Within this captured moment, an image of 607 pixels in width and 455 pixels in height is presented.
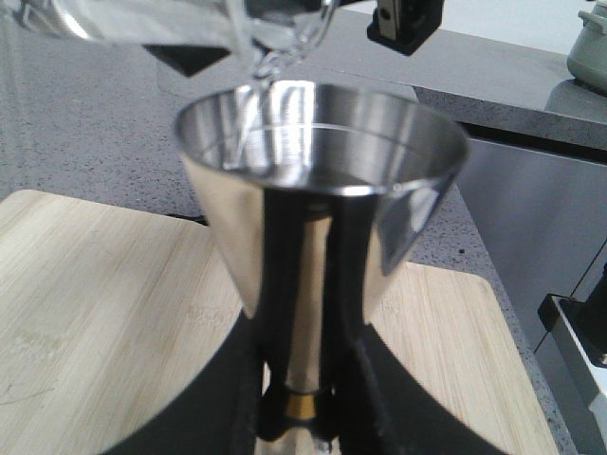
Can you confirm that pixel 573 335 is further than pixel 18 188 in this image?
Yes

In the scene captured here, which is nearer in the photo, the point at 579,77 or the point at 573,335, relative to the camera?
the point at 573,335

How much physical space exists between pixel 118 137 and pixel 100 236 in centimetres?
15.9

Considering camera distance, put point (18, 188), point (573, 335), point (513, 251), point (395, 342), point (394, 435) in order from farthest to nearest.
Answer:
point (513, 251) > point (573, 335) > point (18, 188) > point (395, 342) > point (394, 435)

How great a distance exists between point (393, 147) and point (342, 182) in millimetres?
14

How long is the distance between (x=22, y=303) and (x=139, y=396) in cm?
7.0

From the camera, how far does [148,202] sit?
0.313 meters

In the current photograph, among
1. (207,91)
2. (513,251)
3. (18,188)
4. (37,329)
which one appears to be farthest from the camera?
(513,251)

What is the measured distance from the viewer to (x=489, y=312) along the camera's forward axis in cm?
25.8

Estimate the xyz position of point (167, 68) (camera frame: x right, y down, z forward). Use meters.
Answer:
(-0.160, -0.164, 0.552)

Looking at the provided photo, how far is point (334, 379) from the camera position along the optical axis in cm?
8.4

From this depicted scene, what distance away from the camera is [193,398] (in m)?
0.065

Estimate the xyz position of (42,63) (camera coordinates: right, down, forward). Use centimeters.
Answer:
(-27.1, -15.1, 48.9)

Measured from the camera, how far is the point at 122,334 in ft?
0.652

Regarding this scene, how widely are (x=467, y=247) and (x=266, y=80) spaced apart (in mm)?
275

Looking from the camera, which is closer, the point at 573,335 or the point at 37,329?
the point at 37,329

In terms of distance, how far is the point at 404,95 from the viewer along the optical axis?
2.182 ft

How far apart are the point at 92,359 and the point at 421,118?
16.1cm

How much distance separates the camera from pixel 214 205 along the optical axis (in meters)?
0.070

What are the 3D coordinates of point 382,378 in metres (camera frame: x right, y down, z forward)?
(0.013, 0.028, 0.076)

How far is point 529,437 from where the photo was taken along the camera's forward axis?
194 mm

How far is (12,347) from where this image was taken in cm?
18.3

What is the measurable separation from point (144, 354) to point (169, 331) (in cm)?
1.5
